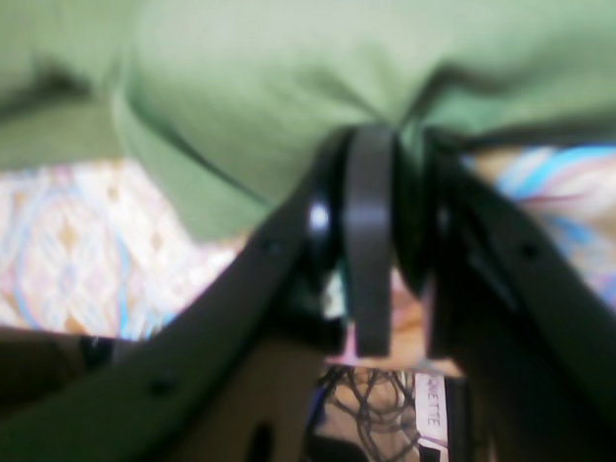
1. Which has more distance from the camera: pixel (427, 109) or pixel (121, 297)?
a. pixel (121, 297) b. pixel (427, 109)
a
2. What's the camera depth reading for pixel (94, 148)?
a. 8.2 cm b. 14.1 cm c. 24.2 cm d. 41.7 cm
c
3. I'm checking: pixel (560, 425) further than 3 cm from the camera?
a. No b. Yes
b
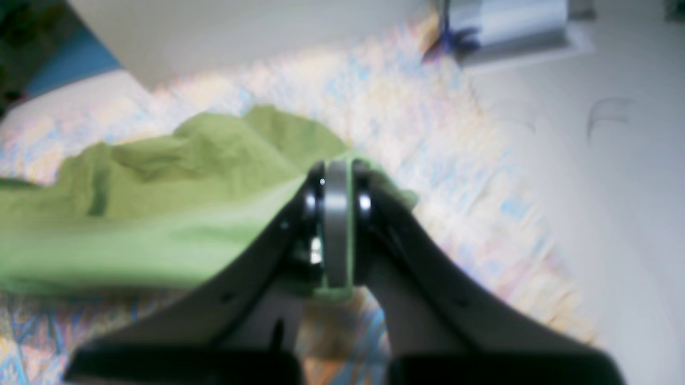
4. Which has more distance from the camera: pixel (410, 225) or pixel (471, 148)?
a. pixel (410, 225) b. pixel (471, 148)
b
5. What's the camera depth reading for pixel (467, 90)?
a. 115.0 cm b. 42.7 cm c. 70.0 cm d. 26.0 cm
b
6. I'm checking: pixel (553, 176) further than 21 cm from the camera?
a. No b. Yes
b
